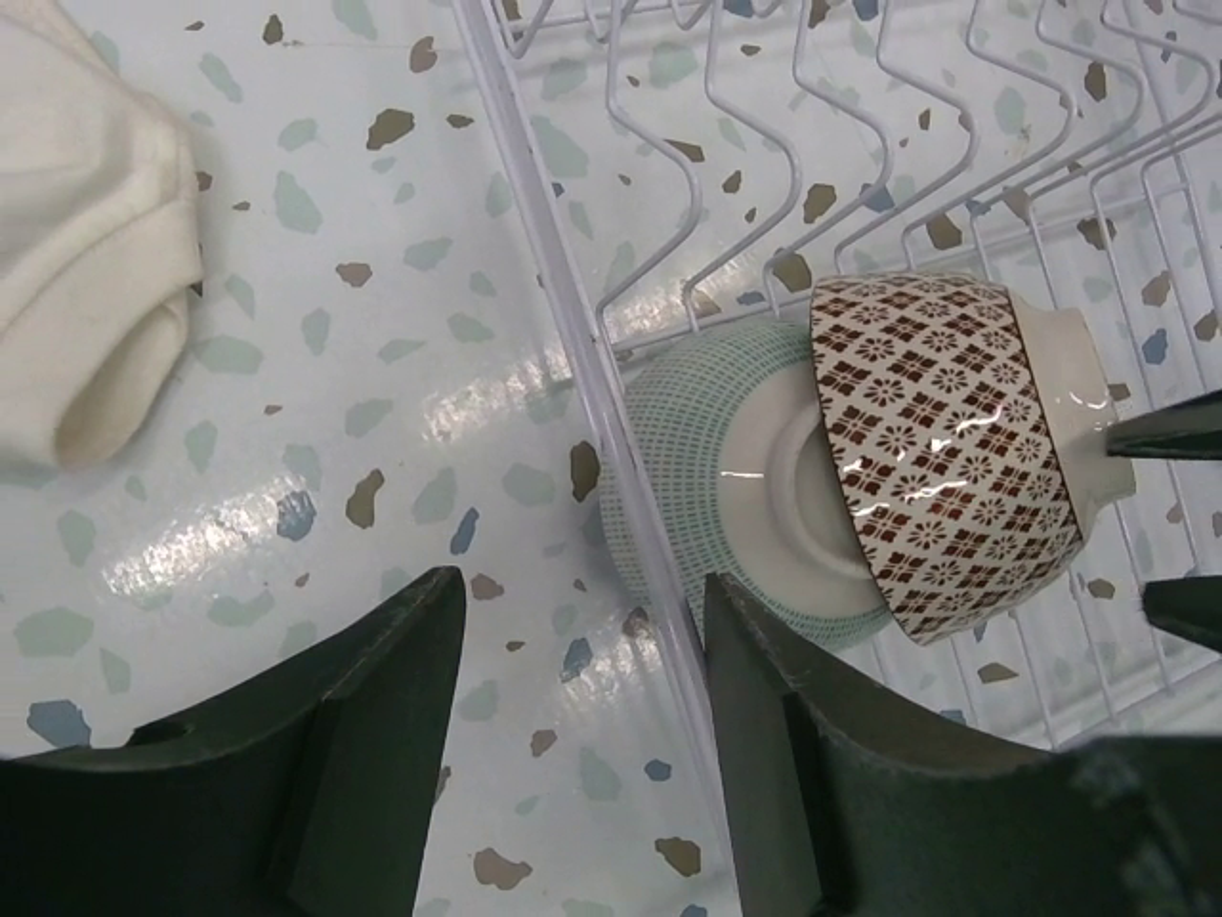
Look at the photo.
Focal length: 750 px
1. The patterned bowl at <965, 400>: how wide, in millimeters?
approximately 70 mm
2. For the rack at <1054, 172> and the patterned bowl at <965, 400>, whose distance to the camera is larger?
the rack
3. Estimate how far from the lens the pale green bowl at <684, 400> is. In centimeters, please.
approximately 19.9 cm
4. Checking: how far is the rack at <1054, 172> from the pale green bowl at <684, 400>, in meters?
approximately 0.232 m
